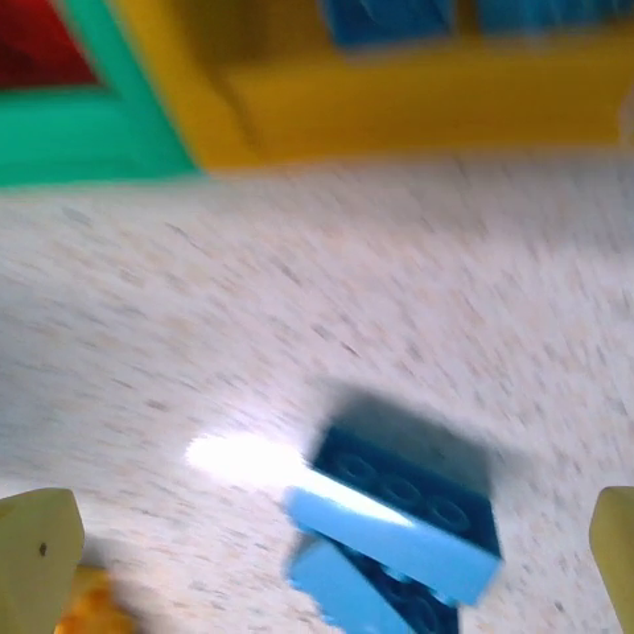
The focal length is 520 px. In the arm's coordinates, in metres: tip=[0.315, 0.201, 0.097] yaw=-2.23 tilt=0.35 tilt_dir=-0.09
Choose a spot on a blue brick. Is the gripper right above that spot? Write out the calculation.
Blue brick: at (365, 498)
Spot straight below the gripper: (381, 383)
Gap right in the image ≈ -0.001 m
Gap up in the image ≈ -0.026 m
Image right, in the arm's axes = (cos(yaw), sin(yaw)) = (cos(-2.23), sin(-2.23)) = (-0.612, -0.790)
Image up, in the arm's axes = (-sin(yaw), cos(yaw)) = (0.790, -0.612)
Move = gap right × image right + gap up × image up = -0.001 × (-0.612, -0.790) + (-0.026) × (0.790, -0.612) = (-0.020, 0.017) m
Target = tip + move = (0.315, 0.201) + (-0.020, 0.017) = (0.295, 0.218) m
Distance to move = √((-0.020)² + 0.017²) = 0.026 m
Lined up (within 0.02 m)? 0.026 ≥ 0.02, so no
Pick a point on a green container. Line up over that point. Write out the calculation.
Green container: at (108, 131)
Spot straight below the gripper: (381, 383)
Gap right in the image ≈ -0.066 m
Gap up in the image ≈ 0.078 m
Image right, in the arm's axes = (cos(yaw), sin(yaw)) = (cos(-2.23), sin(-2.23)) = (-0.612, -0.790)
Image up, in the arm's axes = (-sin(yaw), cos(yaw)) = (0.790, -0.612)
Move = gap right × image right + gap up × image up = -0.066 × (-0.612, -0.790) + 0.078 × (0.790, -0.612) = (0.102, 0.004) m
Target = tip + move = (0.315, 0.201) + (0.102, 0.004) = (0.417, 0.205) m
Distance to move = √(0.102² + 0.004²) = 0.102 m
Lined up before moving (within 0.02 m)? 0.102 ≥ 0.02, so no
